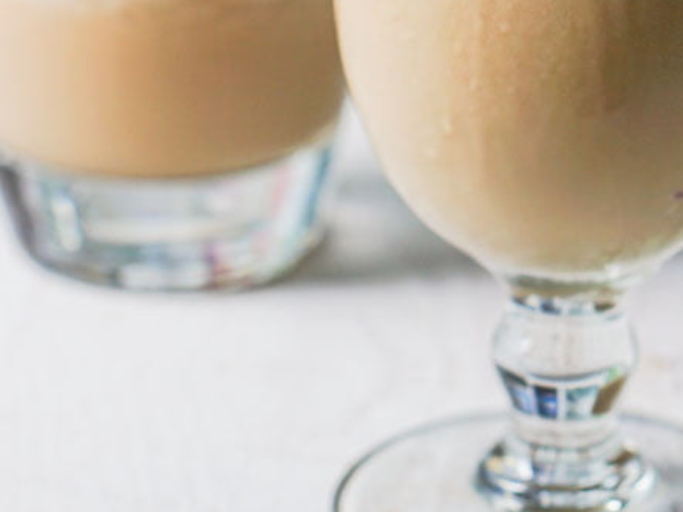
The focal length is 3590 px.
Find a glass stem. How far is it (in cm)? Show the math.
Location: (563, 406)
Edges: (560, 509), (566, 297)
Size in pixels = √((566 − 560)² + (509 − 297)²) = 212 px
Physical size ≈ 3.4 cm
Depth = focal length × physical size ÷ size in pixels = 3590 × 3.4 ÷ 212 = 57.6 cm
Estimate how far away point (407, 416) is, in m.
0.605
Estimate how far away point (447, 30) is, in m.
0.535
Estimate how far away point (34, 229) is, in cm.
65.7
